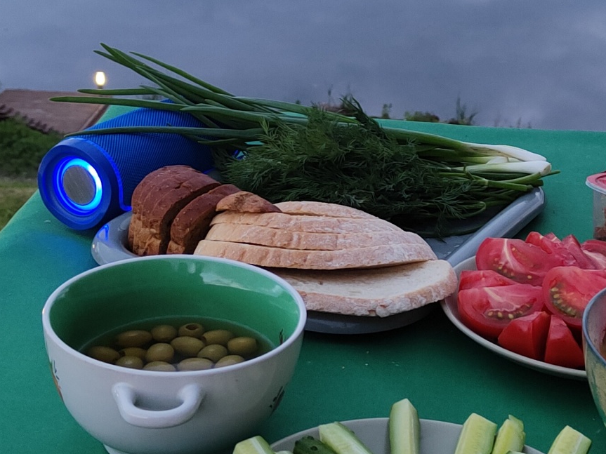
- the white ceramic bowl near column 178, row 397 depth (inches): 24.8
